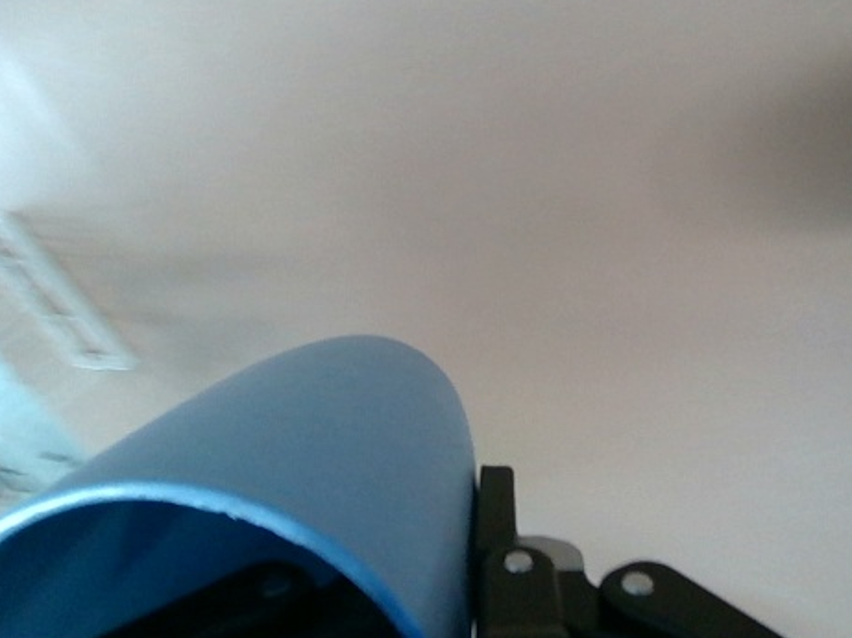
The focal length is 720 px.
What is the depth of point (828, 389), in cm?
37.2
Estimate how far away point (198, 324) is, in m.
0.725
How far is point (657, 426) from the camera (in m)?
0.459
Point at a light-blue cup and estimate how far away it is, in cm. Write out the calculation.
Position in the image: (326, 459)
Endpoints: (10, 513), (470, 513)
Apparent size = 470 - 10 = 460 px
Actual size ~ 7.0 cm
Depth = focal length * actual size / apparent size = 720 * 7.0 / 460 = 11.0 cm
